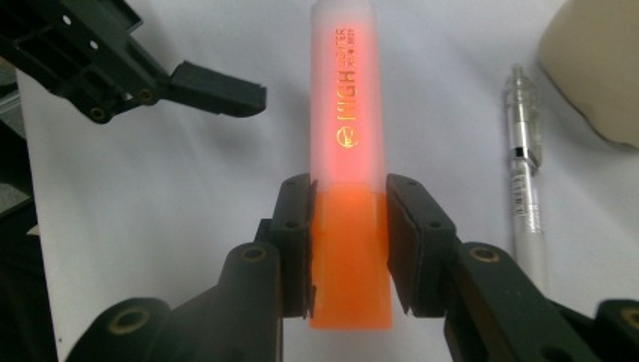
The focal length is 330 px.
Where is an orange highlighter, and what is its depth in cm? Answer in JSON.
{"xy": [351, 279], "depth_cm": 7.8}
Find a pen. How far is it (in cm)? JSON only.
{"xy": [522, 112], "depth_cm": 16.8}
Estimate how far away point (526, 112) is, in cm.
16.8
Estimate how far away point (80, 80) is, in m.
0.125
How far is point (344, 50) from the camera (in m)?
0.094
